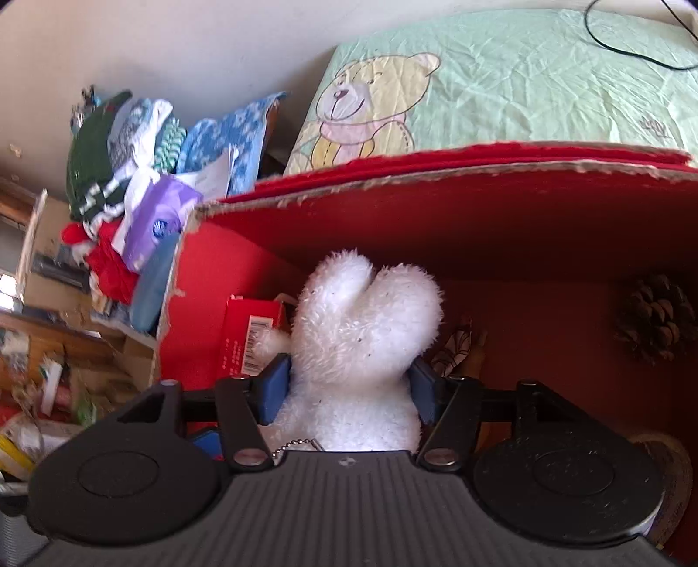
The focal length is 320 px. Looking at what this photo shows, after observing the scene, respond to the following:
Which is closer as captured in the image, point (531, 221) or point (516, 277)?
point (531, 221)

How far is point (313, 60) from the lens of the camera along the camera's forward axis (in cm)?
44.4

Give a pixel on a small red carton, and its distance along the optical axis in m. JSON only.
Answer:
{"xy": [244, 336], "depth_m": 0.180}

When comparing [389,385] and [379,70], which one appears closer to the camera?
[389,385]

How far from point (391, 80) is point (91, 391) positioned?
2172 mm

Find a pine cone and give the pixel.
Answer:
(655, 318)

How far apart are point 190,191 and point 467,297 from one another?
1.332 ft

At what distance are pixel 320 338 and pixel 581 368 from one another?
160 millimetres

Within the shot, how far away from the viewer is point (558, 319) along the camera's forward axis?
0.173m

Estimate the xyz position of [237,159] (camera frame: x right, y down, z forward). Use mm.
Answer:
(-158, -175, 423)

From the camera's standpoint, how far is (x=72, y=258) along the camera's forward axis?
0.672 m

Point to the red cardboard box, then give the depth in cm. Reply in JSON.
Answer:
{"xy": [480, 217], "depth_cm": 12.6}

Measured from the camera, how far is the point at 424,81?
0.288m

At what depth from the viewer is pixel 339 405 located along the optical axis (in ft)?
0.358

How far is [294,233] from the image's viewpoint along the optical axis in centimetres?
18.1

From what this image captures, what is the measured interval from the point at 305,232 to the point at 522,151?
0.393 feet

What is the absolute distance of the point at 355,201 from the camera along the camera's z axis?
132 mm

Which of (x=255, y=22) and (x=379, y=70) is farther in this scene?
(x=255, y=22)

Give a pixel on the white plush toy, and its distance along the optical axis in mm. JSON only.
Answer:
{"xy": [362, 345], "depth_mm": 118}

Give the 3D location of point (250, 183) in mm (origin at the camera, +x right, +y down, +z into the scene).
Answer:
(-130, -132, 407)

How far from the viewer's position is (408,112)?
28.5 cm
